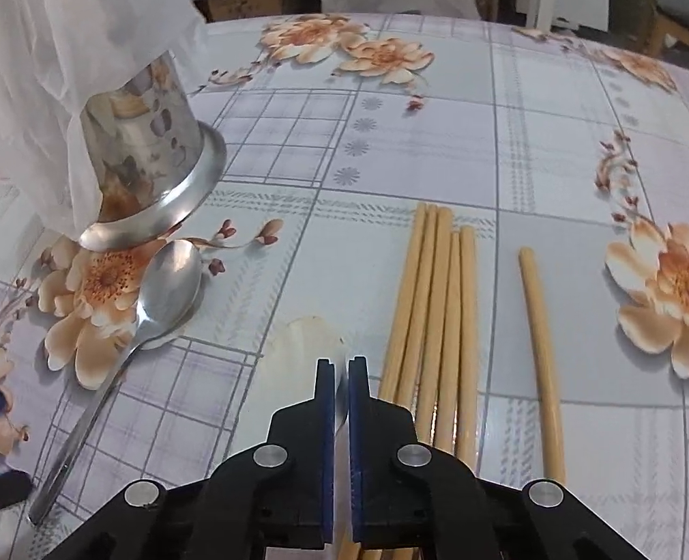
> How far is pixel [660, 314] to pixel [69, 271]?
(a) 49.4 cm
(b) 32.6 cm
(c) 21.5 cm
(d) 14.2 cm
(b) 32.6 cm
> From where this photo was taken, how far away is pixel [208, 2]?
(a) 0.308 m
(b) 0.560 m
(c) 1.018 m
(c) 1.018 m
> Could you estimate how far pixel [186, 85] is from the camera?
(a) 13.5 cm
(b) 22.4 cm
(b) 22.4 cm
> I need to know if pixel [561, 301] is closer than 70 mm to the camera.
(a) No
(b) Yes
(a) No
